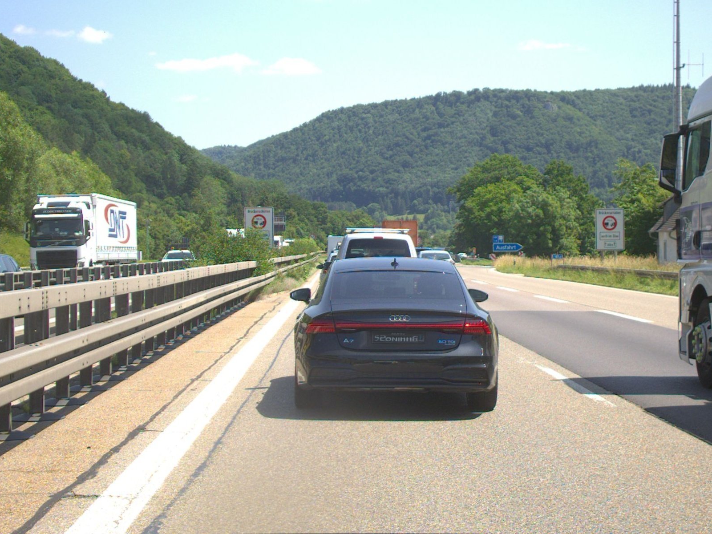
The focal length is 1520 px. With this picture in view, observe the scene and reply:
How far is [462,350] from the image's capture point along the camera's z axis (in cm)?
1298

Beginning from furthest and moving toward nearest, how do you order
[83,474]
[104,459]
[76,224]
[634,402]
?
[76,224] > [634,402] > [104,459] > [83,474]

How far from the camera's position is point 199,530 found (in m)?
8.12

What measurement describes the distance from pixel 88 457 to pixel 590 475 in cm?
356

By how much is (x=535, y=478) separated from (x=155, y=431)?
3659 millimetres

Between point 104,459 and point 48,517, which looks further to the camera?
point 104,459

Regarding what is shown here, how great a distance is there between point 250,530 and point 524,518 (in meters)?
1.54

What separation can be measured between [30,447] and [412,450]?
2888mm

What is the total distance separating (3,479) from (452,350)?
175 inches

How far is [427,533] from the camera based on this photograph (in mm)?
8133

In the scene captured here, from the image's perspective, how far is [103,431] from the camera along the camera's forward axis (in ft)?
40.9

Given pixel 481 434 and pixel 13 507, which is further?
pixel 481 434

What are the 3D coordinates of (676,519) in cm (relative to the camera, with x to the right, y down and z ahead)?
(181, 141, 861)

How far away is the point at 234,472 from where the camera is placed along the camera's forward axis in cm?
1026

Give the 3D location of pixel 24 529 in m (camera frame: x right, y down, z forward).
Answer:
(-1.78, 1.40, 8.19)

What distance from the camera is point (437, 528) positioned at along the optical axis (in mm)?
8271

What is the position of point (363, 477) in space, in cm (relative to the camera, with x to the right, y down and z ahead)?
(5, 139, 1012)

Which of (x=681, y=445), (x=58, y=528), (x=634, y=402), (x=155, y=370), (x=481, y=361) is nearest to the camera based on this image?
(x=58, y=528)

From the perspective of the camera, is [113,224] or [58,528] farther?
[113,224]

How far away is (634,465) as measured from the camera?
10814mm

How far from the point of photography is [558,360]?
67.7 ft

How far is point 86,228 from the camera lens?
6820 cm

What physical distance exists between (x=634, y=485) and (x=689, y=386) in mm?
7338
